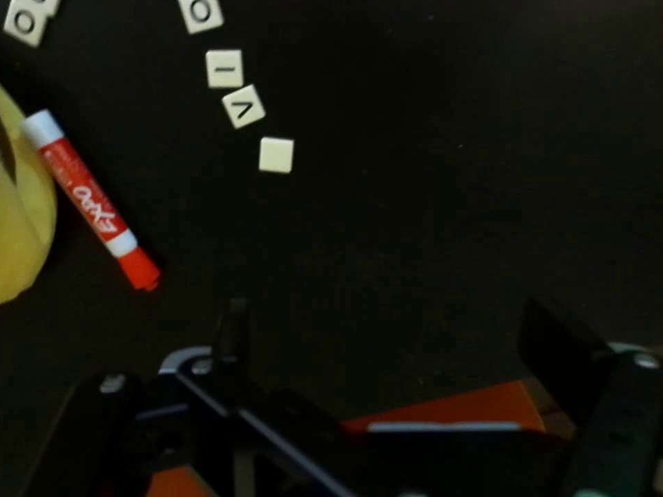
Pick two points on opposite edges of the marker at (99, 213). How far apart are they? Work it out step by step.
True size ~ 12.1 cm
Edges: (32, 116), (152, 290)
Apparent size = sqrt((152 - 32)**2 + (290 - 116)**2) = 211 px
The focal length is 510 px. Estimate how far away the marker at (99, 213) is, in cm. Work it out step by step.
Depth = focal length * true size / apparent size = 510 * 12.1 / 211 = 29.2 cm
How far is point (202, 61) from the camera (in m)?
0.283
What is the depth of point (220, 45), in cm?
27.9
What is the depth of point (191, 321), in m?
0.346
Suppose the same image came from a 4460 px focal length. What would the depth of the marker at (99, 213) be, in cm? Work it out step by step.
Depth = focal length * true size / apparent size = 4460 * 12.1 / 211 = 255.8 cm
